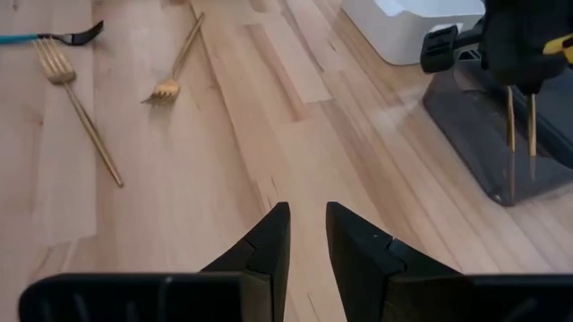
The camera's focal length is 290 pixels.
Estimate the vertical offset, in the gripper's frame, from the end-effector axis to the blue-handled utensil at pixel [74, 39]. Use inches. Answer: 2.9 inches up
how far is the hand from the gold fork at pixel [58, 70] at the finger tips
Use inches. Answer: 14.3 inches
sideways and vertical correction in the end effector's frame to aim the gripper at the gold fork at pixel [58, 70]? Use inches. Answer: 10.5 inches left and 1.5 inches up
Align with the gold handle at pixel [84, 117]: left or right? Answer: Left
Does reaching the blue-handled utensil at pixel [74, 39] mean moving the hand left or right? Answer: Left
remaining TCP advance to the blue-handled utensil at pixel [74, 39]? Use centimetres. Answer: 29.4 centimetres
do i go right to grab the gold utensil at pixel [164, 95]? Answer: No
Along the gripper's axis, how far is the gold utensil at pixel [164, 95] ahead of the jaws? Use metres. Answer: 0.242 metres
